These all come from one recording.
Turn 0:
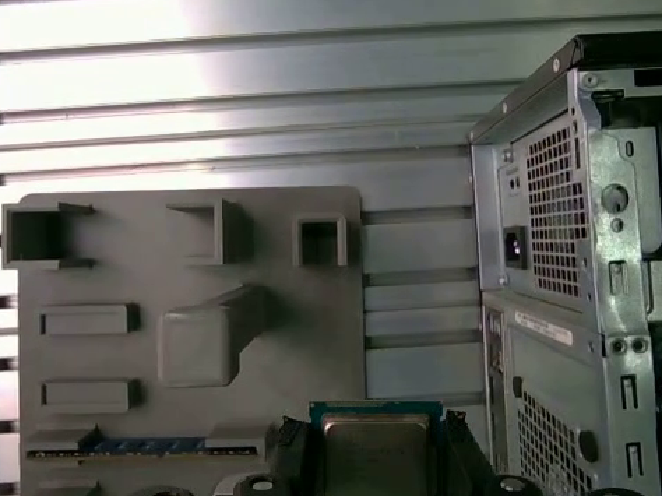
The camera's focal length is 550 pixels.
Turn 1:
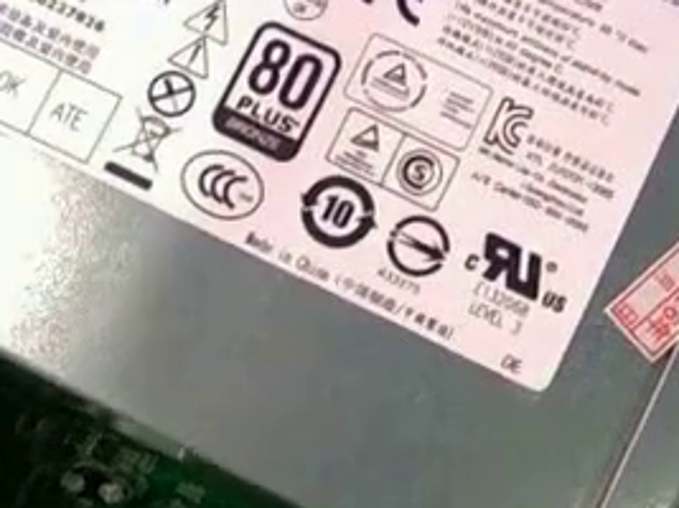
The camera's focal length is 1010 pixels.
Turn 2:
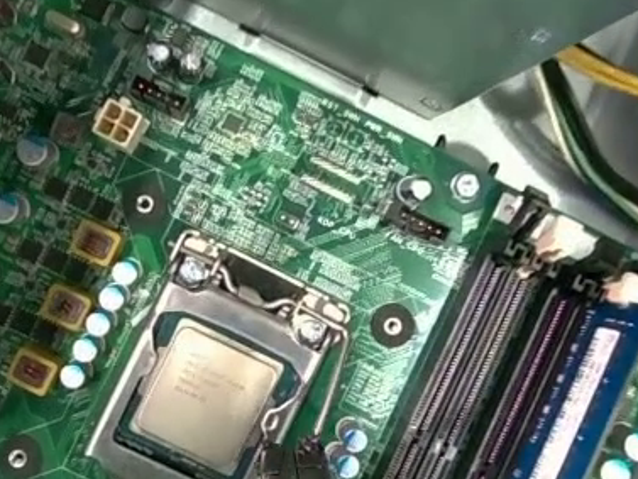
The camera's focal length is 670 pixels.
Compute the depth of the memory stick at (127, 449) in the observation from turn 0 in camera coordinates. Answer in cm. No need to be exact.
About 34 cm
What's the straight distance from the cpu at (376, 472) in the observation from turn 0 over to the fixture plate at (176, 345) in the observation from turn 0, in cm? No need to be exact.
About 10 cm
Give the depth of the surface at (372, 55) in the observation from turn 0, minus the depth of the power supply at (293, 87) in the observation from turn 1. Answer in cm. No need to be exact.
26 cm
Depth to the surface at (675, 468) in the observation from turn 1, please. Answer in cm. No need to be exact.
About 9 cm
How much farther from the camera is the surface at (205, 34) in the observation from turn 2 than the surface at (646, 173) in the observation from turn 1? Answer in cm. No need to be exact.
8 cm
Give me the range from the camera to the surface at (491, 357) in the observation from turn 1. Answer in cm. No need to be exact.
About 9 cm
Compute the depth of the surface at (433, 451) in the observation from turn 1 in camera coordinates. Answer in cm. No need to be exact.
About 9 cm
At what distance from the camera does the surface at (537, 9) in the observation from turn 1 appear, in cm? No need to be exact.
About 10 cm
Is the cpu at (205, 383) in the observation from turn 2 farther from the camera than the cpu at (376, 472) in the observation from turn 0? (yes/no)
Yes
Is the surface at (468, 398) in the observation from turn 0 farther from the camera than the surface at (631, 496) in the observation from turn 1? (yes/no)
Yes
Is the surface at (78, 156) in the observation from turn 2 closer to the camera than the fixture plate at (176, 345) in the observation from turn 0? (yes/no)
Yes
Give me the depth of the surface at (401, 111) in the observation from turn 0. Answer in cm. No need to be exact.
About 35 cm
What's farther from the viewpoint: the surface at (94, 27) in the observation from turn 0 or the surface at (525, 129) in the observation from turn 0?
The surface at (94, 27) in the observation from turn 0
